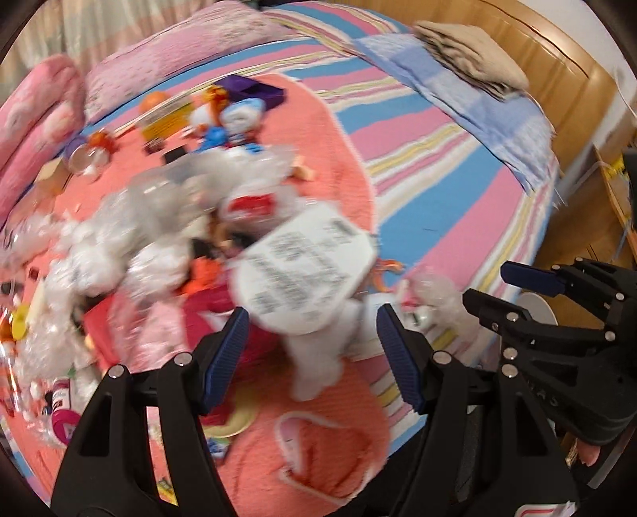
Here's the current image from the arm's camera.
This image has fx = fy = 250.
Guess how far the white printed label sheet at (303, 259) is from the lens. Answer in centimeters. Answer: 17.5
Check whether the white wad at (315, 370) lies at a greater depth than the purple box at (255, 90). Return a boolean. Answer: false
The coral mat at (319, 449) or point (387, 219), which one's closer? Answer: coral mat at (319, 449)
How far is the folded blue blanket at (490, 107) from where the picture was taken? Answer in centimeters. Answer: 43.7
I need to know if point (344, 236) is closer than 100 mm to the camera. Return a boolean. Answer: false
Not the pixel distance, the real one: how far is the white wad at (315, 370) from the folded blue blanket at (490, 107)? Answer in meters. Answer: 0.710
